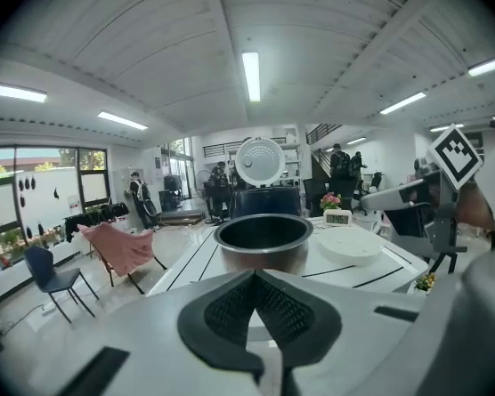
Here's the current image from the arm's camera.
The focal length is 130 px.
The surface at <230, 101> sits 9 feet from the camera.
Straight-line distance, the surface at <145, 276> to the surface at <226, 126>: 13 feet.
The z-distance from the camera to the surface at <226, 126> is 12 feet.
The z-distance from the camera to the surface at <145, 241> is 4 feet.
